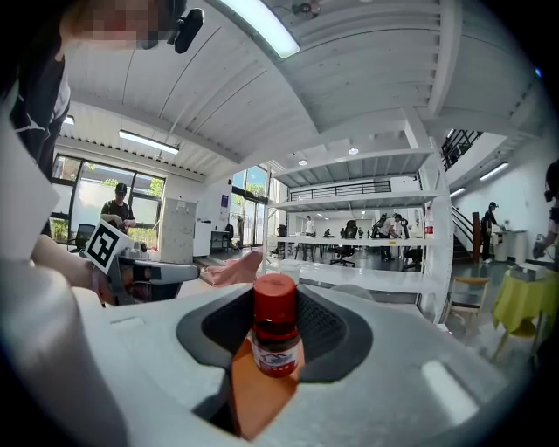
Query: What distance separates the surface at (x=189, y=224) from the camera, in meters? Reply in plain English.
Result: The distance from the camera to the surface at (x=189, y=224) is 3.289 m.
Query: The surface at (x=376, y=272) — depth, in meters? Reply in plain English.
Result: In camera coordinates, the surface at (x=376, y=272) has a depth of 1.304 m.
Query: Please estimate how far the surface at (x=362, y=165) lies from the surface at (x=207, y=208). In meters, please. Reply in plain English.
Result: The real-world distance between the surface at (x=362, y=165) and the surface at (x=207, y=208) is approximately 4.156 m.
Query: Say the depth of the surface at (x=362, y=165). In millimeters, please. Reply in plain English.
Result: The depth of the surface at (x=362, y=165) is 1256 mm.
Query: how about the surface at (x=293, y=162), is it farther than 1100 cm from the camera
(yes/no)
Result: No
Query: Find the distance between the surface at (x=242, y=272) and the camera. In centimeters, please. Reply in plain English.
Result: The surface at (x=242, y=272) has a depth from the camera of 149.3 cm.
